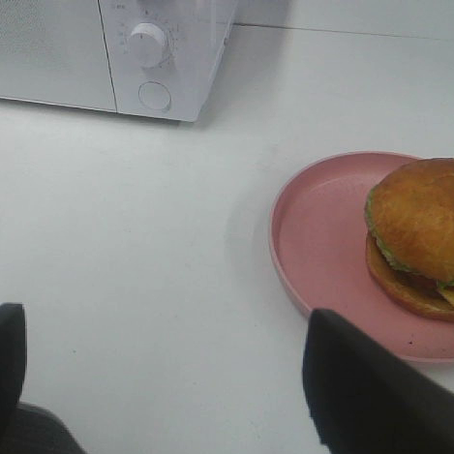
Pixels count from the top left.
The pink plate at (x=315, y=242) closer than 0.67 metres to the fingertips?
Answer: yep
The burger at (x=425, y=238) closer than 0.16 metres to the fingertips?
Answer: nope
